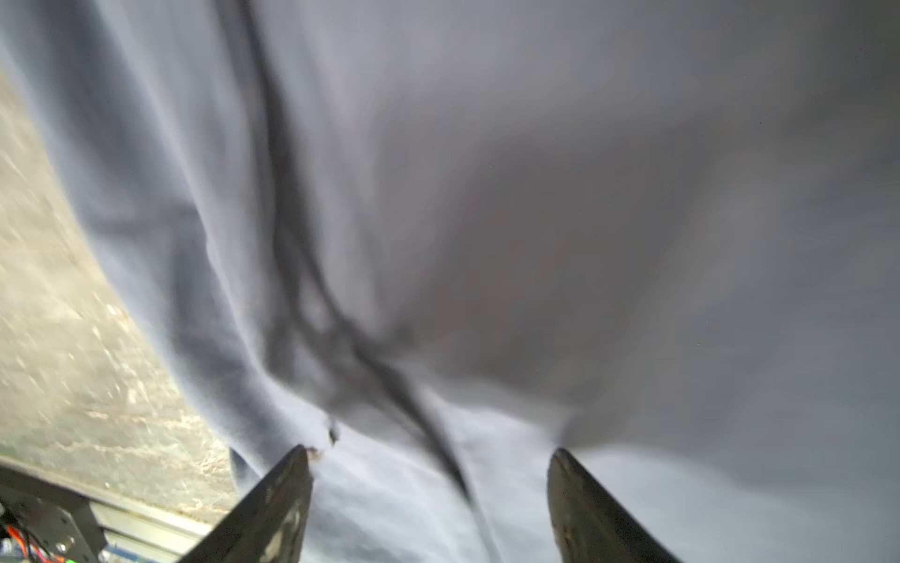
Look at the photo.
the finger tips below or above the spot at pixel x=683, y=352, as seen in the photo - Below
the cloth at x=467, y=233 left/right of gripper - Right
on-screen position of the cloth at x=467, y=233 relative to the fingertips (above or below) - Above
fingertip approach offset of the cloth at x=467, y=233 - 26 mm
